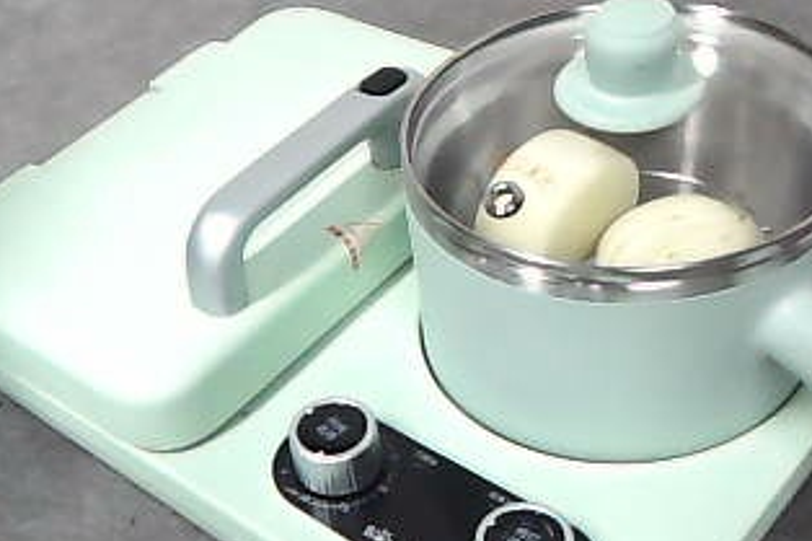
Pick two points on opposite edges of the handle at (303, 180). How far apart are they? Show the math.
Physical size ~ 12.9 cm
Endpoints: (189, 286), (418, 76)
Size in the image = sqrt((418 - 189)**2 + (286 - 76)**2) = 311 px
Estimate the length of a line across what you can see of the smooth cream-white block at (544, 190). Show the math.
Physical size ~ 4.3 cm
Endpoints: (498, 172), (613, 218)
Size in the image = sqrt((613 - 498)**2 + (218 - 172)**2) = 124 px
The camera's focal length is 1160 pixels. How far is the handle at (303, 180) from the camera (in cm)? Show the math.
Depth = focal length * physical size / size in the image = 1160 * 12.9 / 311 = 48.1 cm
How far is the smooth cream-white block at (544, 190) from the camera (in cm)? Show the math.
Depth = focal length * physical size / size in the image = 1160 * 4.3 / 124 = 40.2 cm
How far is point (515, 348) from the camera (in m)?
0.397
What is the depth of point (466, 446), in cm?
43.9
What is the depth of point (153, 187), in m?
0.517
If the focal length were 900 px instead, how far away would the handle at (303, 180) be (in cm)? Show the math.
Depth = focal length * physical size / size in the image = 900 * 12.9 / 311 = 37.3 cm
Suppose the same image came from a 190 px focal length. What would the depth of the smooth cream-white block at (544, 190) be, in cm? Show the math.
Depth = focal length * physical size / size in the image = 190 * 4.3 / 124 = 6.6 cm
